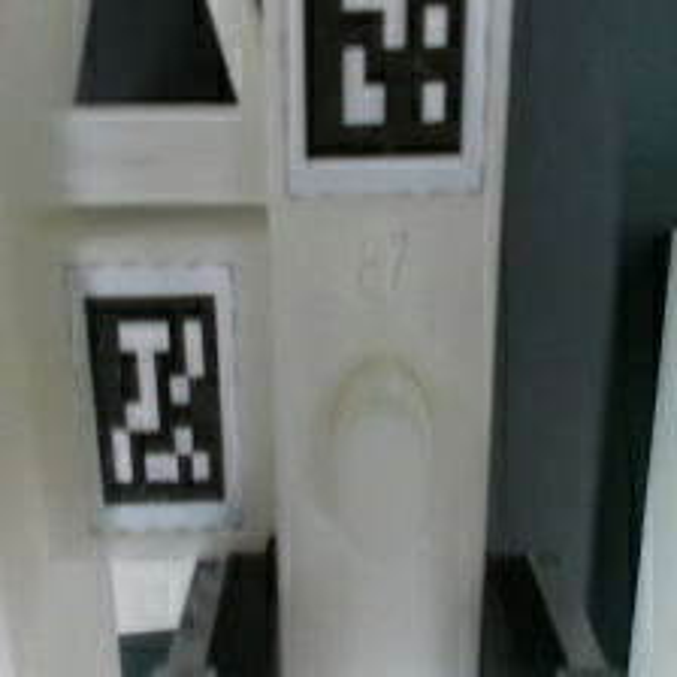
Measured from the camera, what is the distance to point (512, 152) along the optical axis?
0.555 ft

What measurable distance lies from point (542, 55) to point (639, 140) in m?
0.040

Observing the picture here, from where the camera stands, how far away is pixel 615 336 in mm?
181

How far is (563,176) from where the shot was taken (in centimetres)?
17.1

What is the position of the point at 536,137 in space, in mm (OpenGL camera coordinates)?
(68, 39, -168)

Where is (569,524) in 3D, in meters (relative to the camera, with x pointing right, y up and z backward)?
(0.091, -0.043, -0.194)

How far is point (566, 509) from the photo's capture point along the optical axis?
19.2 cm

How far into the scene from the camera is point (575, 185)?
171 millimetres

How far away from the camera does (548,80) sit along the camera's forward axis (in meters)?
0.165

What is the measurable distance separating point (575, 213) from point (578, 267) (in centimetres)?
1.2

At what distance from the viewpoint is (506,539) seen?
0.639 feet

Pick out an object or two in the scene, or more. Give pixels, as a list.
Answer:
- chair [379, 394]

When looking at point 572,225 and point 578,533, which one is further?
point 578,533

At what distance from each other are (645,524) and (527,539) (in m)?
0.047

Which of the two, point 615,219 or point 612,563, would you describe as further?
point 612,563

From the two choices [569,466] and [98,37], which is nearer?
[98,37]

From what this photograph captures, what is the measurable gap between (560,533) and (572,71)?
0.332 feet

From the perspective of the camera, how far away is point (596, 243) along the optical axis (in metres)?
0.175
